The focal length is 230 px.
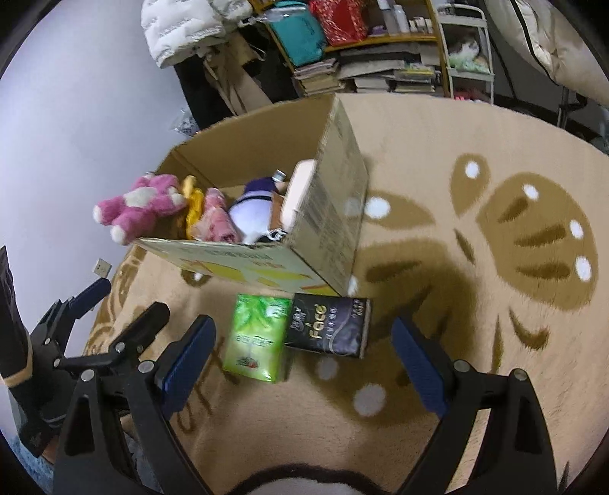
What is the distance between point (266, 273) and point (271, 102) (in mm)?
1114

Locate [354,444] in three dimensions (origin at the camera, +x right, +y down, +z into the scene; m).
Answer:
(0.040, 0.150, 0.136)

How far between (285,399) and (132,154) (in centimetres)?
129.4

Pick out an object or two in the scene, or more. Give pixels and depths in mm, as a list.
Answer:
- pink plush bear (139, 207): 192 mm
- green tissue pack (257, 336): 186 mm
- beige rug (456, 266): 168 mm
- yellow toy (192, 203): 246 mm
- purple-and-white plush (255, 213): 224 mm
- open cardboard box (327, 225): 148 mm

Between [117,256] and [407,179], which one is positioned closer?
[407,179]

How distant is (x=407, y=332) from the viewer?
0.09 metres

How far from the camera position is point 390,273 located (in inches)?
7.58

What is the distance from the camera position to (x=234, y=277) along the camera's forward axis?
0.23 meters

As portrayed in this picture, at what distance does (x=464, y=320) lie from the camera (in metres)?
0.15

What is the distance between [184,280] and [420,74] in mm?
1069

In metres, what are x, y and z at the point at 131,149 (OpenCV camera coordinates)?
(-0.886, -0.530, 0.881)

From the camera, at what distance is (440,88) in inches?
27.03

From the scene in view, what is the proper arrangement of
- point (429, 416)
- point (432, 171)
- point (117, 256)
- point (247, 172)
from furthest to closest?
point (117, 256)
point (247, 172)
point (432, 171)
point (429, 416)

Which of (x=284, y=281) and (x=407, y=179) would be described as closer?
(x=284, y=281)

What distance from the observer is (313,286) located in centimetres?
17.5

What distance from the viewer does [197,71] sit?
75.0cm

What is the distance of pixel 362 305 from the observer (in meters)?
0.17

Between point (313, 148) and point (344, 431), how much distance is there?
0.26 meters
